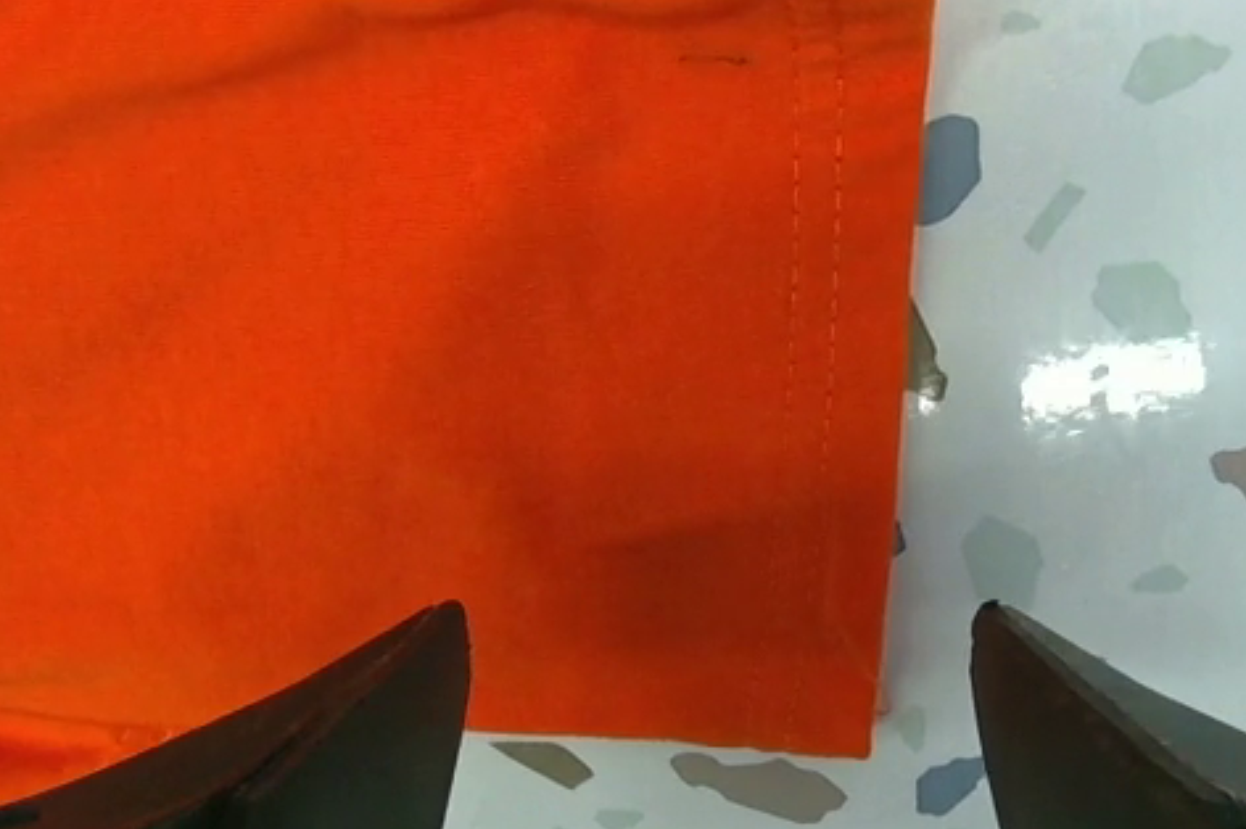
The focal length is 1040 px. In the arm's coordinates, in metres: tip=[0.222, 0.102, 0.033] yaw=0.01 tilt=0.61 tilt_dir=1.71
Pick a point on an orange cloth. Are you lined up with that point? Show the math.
Orange cloth: at (370, 241)
Spot straight below the gripper: (733, 583)
Gap right in the image ≈ -0.054 m
Gap up in the image ≈ 0.055 m
Image right, in the arm's axes = (cos(yaw), sin(yaw)) = (cos(0.01), sin(0.01)) = (1.000, 0.010)
Image up, in the arm's axes = (-sin(yaw), cos(yaw)) = (-0.010, 1.000)
Move = gap right · image right + gap up · image up = -0.054 · (1.000, 0.010) + 0.055 · (-0.010, 1.000) = (-0.055, 0.054) m
Target = tip + move = (0.222, 0.102) + (-0.055, 0.054) = (0.167, 0.156) m
Distance to move = √((-0.055)² + 0.054²) = 0.077 m
Lined up (within 0.02 m)? 0.077 ≥ 0.02, so no
